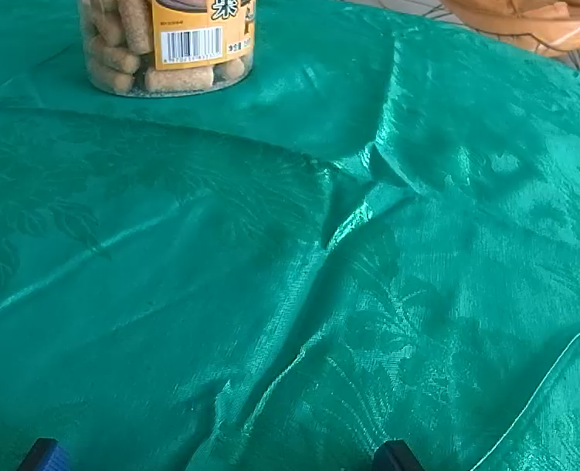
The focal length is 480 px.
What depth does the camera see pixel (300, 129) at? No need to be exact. Close to 23 cm.
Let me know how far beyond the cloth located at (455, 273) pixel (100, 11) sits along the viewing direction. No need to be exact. Around 6 cm deeper.
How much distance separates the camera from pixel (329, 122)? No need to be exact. Somewhere near 24 cm.
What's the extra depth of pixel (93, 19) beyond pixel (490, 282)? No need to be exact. 7 cm behind.
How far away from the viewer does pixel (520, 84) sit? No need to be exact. The depth is 34 cm.
